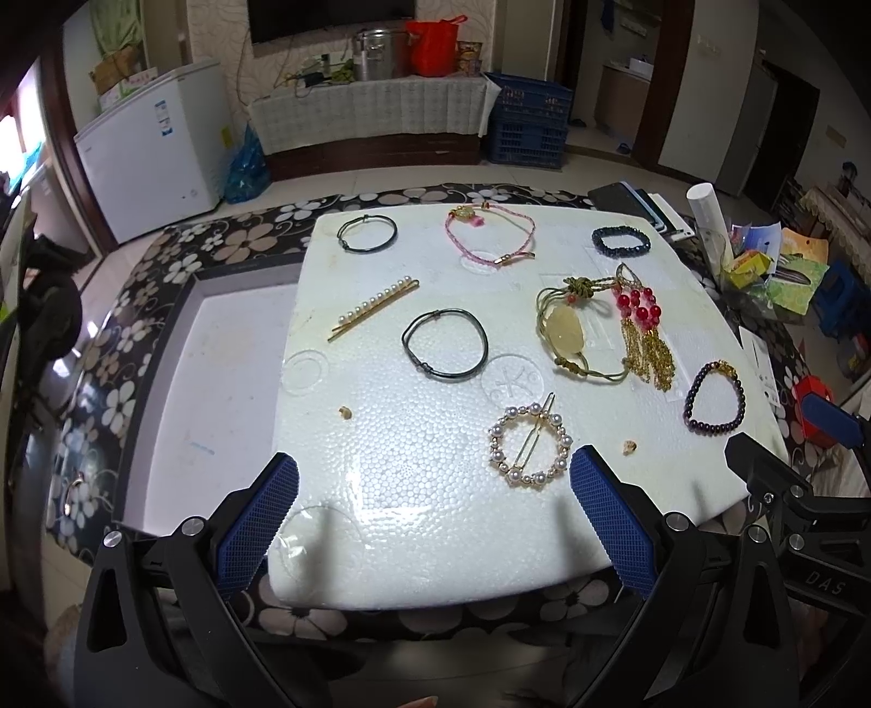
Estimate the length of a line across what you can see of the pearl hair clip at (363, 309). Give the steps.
True size ≈ 6.0 cm
Edges: (332, 329), (414, 279)
Size in the image = √((414 − 332)² + (329 − 279)²) = 96 px
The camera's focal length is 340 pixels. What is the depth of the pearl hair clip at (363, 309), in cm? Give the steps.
Depth = focal length × true size / size in the image = 340 × 6.0 / 96 = 21.2 cm
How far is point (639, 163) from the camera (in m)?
1.932
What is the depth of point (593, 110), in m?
2.334
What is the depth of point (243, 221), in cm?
44.5
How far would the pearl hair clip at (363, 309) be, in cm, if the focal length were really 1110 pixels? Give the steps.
Depth = focal length × true size / size in the image = 1110 × 6.0 / 96 = 69.4 cm
